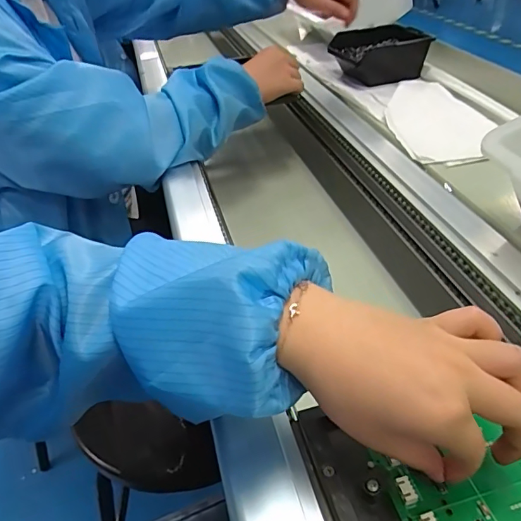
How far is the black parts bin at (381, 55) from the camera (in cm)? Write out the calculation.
Endpoints: (329, 53), (434, 37)
Real size ≈ 18.1 cm
Apparent size = √((434 - 329)² + (53 - 37)²) = 106 px
Focal length ≈ 470 px
Depth = focal length · real size / apparent size = 470 · 18.1 / 106 = 80.3 cm
